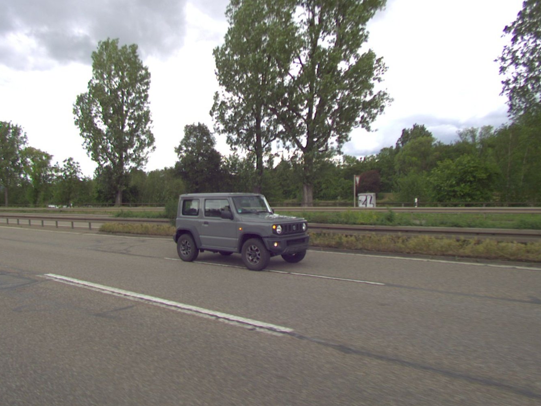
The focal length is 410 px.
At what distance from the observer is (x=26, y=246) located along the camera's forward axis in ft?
41.5

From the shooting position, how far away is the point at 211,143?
161 ft

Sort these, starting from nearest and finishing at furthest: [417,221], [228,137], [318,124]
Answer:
[417,221] → [318,124] → [228,137]

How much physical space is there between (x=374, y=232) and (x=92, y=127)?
50.2m

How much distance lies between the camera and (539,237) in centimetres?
986

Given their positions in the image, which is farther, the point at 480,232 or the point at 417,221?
the point at 417,221

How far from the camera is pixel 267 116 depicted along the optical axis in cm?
4937

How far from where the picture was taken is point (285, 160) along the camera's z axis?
3941cm

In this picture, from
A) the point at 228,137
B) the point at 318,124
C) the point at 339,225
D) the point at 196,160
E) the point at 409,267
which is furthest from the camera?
the point at 196,160

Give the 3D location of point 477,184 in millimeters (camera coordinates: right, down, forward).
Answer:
(15302, -1366, 32253)

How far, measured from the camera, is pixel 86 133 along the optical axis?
58065 mm

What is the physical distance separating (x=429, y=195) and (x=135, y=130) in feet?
135

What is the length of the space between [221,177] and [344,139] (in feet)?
50.2

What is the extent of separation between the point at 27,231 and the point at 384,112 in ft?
94.8

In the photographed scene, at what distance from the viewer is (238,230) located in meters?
10.0

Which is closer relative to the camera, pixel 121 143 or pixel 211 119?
pixel 211 119

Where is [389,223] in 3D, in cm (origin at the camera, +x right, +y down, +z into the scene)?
(327, 53, 1171)

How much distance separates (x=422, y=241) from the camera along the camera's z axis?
430 inches

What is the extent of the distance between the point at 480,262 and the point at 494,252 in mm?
897

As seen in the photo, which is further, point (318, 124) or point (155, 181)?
point (155, 181)

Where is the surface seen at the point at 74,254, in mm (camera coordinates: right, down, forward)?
(-5392, 1373, 10647)

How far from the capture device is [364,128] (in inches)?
1416

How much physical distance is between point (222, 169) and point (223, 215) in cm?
3932
